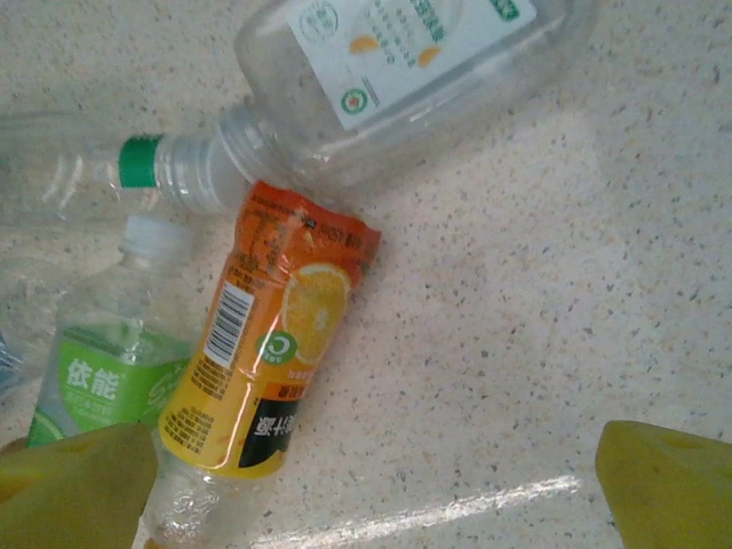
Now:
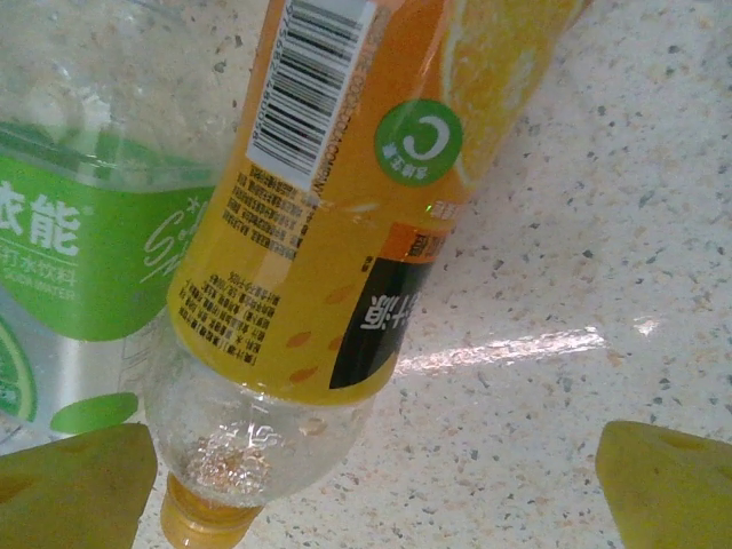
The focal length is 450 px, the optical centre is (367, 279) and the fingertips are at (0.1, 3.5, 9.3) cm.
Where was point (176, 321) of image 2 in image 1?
[162, 433]
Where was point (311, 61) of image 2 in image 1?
[230, 315]
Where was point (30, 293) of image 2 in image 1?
[85, 420]
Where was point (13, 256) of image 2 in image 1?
[80, 400]
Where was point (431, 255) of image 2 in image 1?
[294, 396]
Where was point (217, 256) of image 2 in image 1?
[186, 398]
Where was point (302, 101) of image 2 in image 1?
[226, 330]
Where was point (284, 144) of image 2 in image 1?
[218, 348]
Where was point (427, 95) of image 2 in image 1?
[276, 329]
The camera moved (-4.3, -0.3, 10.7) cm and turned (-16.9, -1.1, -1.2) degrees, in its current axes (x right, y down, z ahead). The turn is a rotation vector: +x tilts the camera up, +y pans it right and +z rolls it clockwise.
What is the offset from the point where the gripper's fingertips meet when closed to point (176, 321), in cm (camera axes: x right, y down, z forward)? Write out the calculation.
Same point in image 1: (162, 433)
Lens distortion: small, but the parallax is too slight for a reliable depth
Estimated depth ~ 9.9 cm
Right of the camera = (x - centre x) * depth / focal length = (176 - 367) * 9.9 / 450 = -4.2 cm
Down from the camera = (y - centre y) * depth / focal length = (321 - 279) * 9.9 / 450 = 0.9 cm
Offset = (right, down, depth) - fingertips = (-4.2, 0.9, 9.9) - (0.1, 3.5, 9.3) = (-4.3, -2.6, 0.6) cm
Between the fingers? no
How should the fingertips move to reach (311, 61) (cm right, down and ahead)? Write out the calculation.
Same point in image 1: (230, 315)
Lens distortion: small
With the camera's turn undone = (230, 315) rotated by (16.9, 1.1, 1.2) degrees = (237, 178)
Shift in y = 178 - 61 = 117 px
Pixels from centre = 178 - 279 = -101 px
Depth = (focal length * move down - pixels from centre * move ahead) / shift = (450 * (-0.3) - (-101) * 10.7) / 117 = (-135 - (-1080.7)) / 117 = 945.7 / 117 = 8.1 cm
Right of the camera = (x - centre x) * depth / focal length = (311 - 367) * 8.1 / 450 = -1.0 cm
Down from the camera = (y - centre y) * depth / focal length = (61 - 279) * 8.1 / 450 = -3.9 cm
Offset = (right, down, depth) - fingertips = (-1.0, -3.9, 8.1) - (0.1, 3.5, 9.3) = (-1.1, -7.4, -1.2) cm
Between the fingers? no
